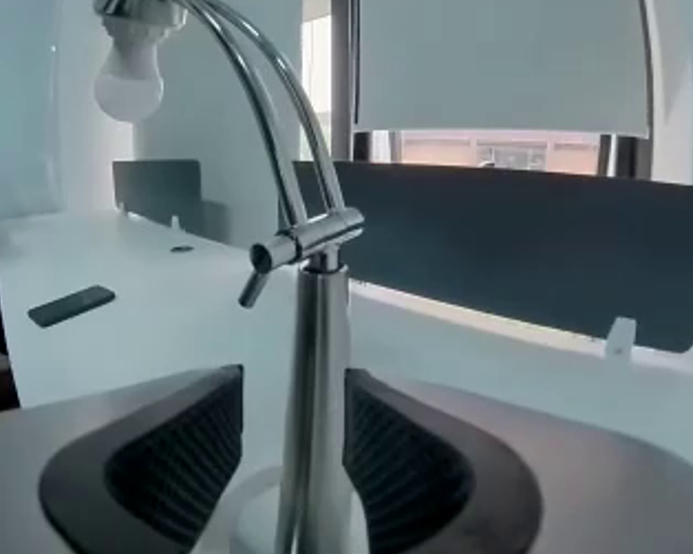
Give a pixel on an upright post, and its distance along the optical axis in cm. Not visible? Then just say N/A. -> 310,382, 15 centimetres
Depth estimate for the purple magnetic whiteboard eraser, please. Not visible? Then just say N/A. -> N/A
